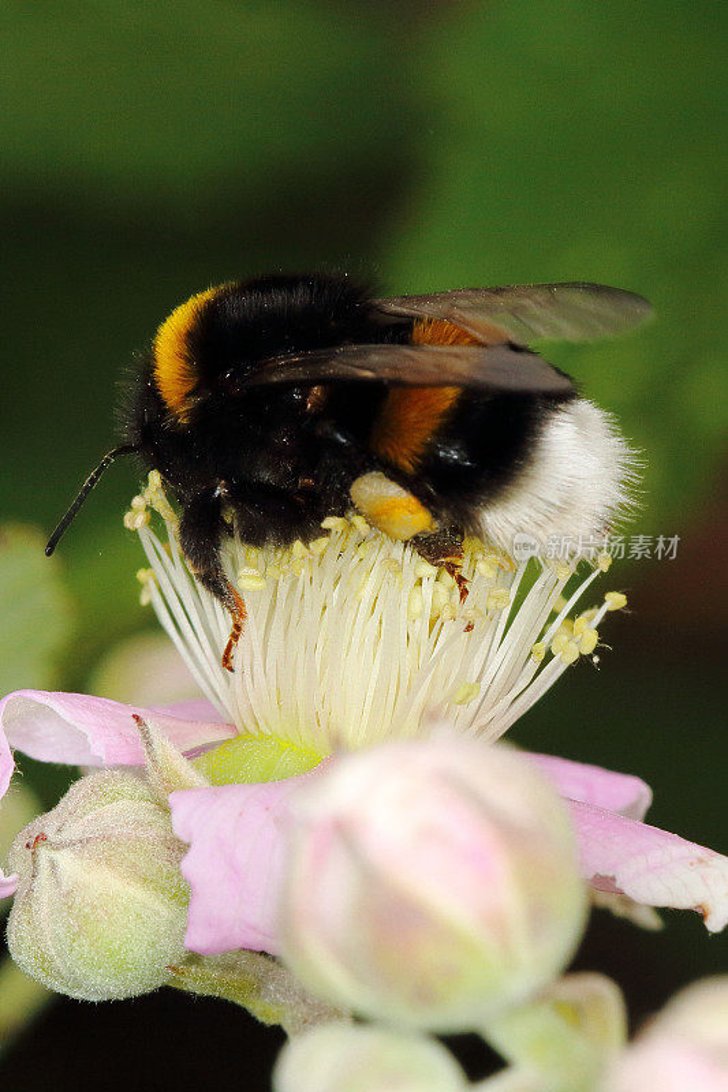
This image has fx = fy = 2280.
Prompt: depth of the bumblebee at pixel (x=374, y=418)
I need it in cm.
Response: 7 cm

